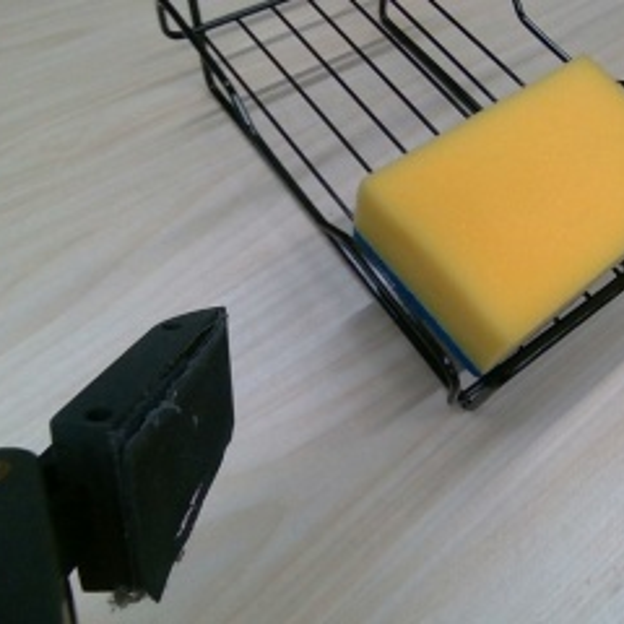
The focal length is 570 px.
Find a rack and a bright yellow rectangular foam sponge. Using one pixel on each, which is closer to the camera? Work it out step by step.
Rack: pixel (310, 61), depth ≈ 29.0 cm
Bright yellow rectangular foam sponge: pixel (513, 209), depth ≈ 17.6 cm
Comparison: 17.6 < 29.0
Closer: bright yellow rectangular foam sponge
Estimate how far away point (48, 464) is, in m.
0.067
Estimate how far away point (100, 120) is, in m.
0.256
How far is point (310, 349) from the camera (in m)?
0.222
